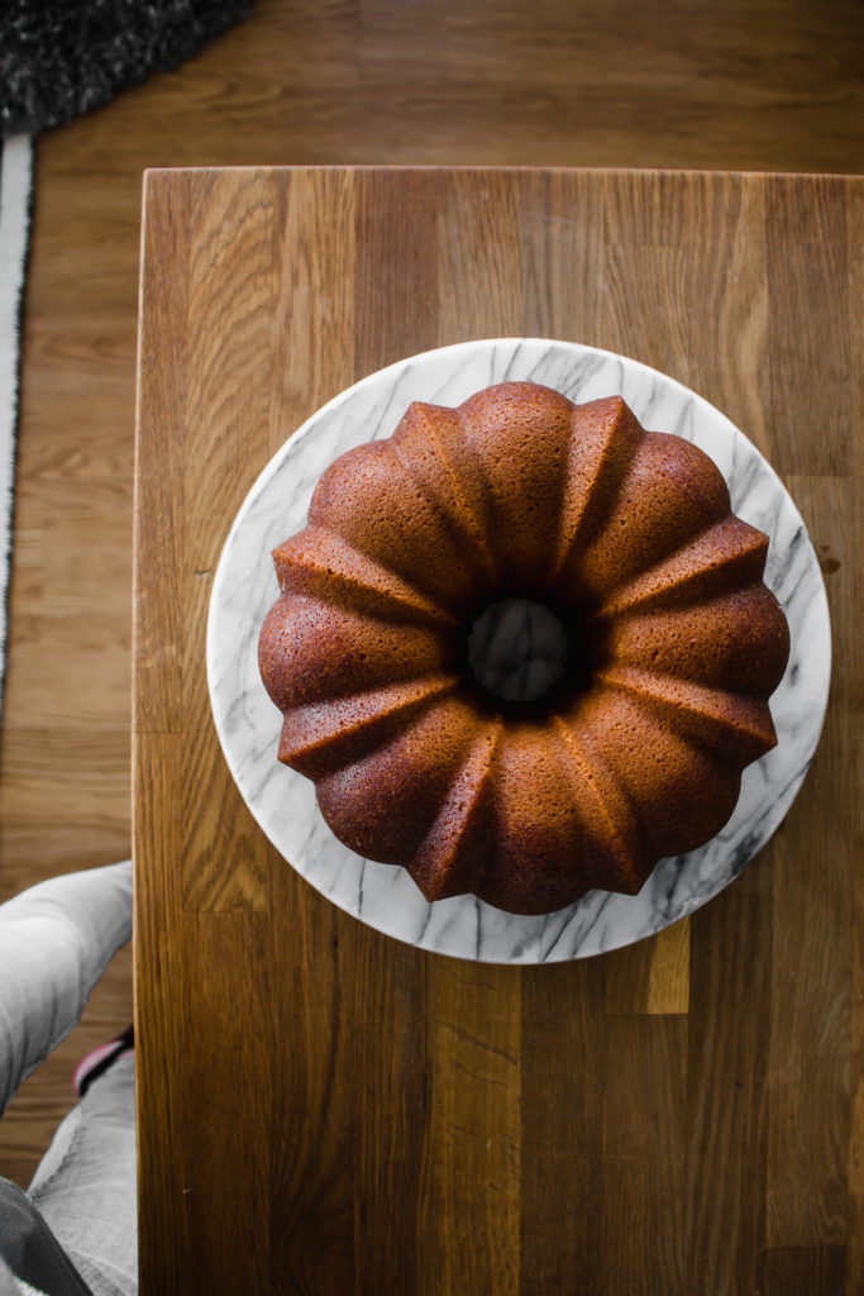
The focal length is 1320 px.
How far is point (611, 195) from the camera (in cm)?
69.6
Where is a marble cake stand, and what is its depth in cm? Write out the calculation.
Position in the image: (265, 722)
Edge pixels: (311, 422), (710, 899)
Span in pixels = sqrt((710 - 311)^2 + (899 - 422)^2) = 622 px
True span ≈ 30.6 cm
Depth = focal length * true span / span in pixels = 1320 * 30.6 / 622 = 64.9 cm
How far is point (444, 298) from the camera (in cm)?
70.2
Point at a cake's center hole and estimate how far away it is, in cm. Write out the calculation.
Position in the image: (519, 649)
Edge pixels: (504, 599), (533, 700)
Span in pixels = sqrt((533 - 504)^2 + (700 - 599)^2) = 105 px
True span ≈ 5.1 cm
Depth = focal length * true span / span in pixels = 1320 * 5.1 / 105 = 64.1 cm
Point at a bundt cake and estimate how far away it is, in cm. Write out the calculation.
Position in the image: (609, 604)
Edge pixels: (402, 418), (644, 880)
Span in pixels = sqrt((644 - 402)^2 + (880 - 418)^2) = 522 px
True span ≈ 23.3 cm
Depth = focal length * true span / span in pixels = 1320 * 23.3 / 522 = 58.9 cm
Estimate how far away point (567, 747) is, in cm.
59.3
